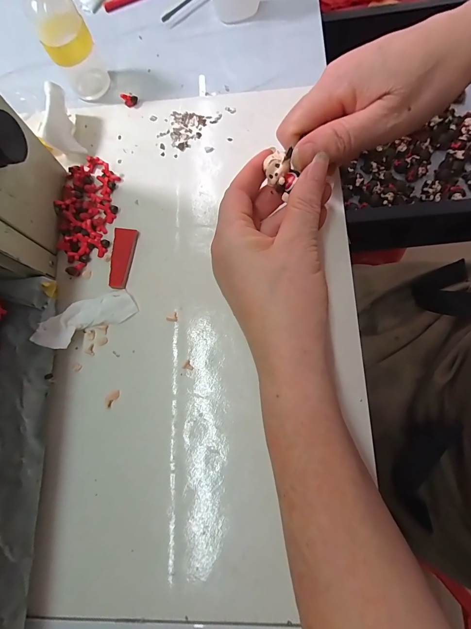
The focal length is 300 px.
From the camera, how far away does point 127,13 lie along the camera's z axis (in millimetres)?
303

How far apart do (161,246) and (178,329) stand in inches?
2.79

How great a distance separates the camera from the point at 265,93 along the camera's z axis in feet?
0.895

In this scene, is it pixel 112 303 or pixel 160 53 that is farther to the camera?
pixel 160 53

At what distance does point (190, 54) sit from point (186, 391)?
1.019 ft

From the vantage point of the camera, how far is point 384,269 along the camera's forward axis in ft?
1.270

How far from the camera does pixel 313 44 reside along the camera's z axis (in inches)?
11.20

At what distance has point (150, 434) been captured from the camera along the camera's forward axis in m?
0.216

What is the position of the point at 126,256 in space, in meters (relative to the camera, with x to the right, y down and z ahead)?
(-0.086, -0.046, 0.241)

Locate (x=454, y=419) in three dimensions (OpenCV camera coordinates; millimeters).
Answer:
(204, 98, 283)

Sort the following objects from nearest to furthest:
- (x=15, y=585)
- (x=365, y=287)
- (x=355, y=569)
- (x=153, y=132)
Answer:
(x=355, y=569), (x=15, y=585), (x=153, y=132), (x=365, y=287)

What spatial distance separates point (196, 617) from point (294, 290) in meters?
0.211

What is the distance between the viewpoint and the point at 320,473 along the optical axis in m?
0.142

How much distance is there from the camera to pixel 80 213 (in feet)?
0.832

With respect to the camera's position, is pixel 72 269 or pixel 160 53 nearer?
pixel 72 269

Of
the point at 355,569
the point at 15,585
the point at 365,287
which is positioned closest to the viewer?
the point at 355,569

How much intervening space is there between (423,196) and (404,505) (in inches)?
19.60

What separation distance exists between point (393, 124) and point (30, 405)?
298 mm

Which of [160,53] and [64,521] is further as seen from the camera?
[160,53]

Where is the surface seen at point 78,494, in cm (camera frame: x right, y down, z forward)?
(-10.7, 12.3, 20.7)

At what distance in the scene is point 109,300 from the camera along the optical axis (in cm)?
23.5

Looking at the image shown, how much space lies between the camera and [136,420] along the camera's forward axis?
21.8 centimetres

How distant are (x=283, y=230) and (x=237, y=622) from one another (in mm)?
239
